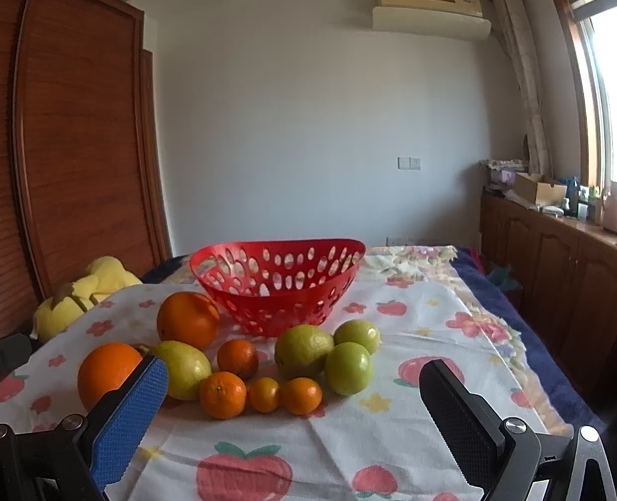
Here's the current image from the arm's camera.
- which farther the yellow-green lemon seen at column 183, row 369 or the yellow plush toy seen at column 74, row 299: The yellow plush toy.
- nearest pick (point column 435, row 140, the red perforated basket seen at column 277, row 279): The red perforated basket seen at column 277, row 279.
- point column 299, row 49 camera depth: 1.87 m.
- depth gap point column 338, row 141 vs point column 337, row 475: 1.88 m.
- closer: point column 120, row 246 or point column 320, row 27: Point column 120, row 246.
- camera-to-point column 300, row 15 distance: 1.77 m.
